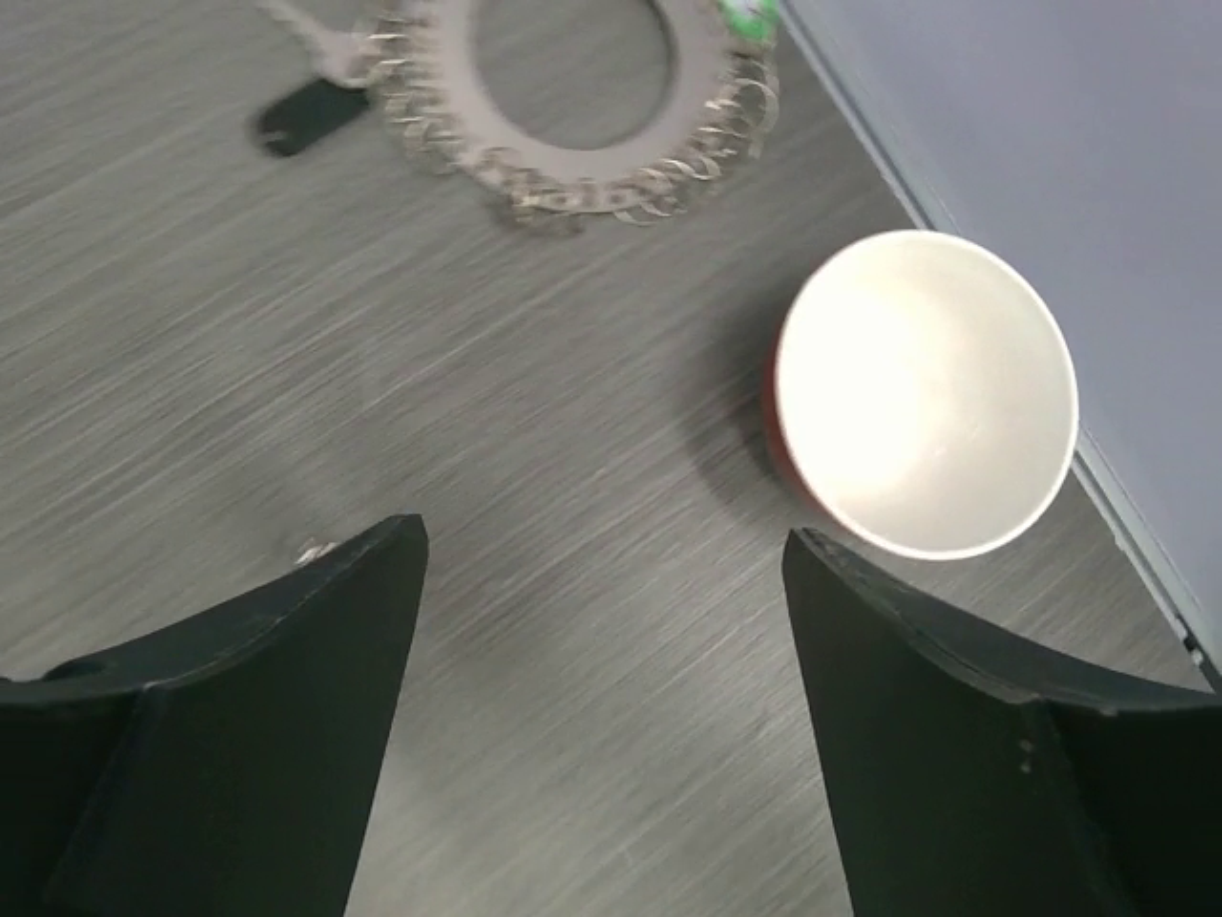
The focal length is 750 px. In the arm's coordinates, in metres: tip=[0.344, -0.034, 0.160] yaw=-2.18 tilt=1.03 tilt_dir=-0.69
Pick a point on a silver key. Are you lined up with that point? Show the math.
Silver key: at (337, 52)
Going straight down, the gripper lands at: (554, 557)
Gap right in the image ≈ -0.094 m
Gap up in the image ≈ 0.201 m
Image right, in the arm's axes = (cos(yaw), sin(yaw)) = (cos(-2.18), sin(-2.18)) = (-0.572, -0.820)
Image up, in the arm's axes = (-sin(yaw), cos(yaw)) = (0.820, -0.572)
Move = gap right · image right + gap up · image up = -0.094 · (-0.572, -0.820) + 0.201 · (0.820, -0.572) = (0.219, -0.038) m
Target = tip + move = (0.344, -0.034) + (0.219, -0.038) = (0.563, -0.072) m
Distance to move = √(0.219² + (-0.038)²) = 0.222 m
Lined up (within 0.02 m)? 0.222 ≥ 0.02, so no
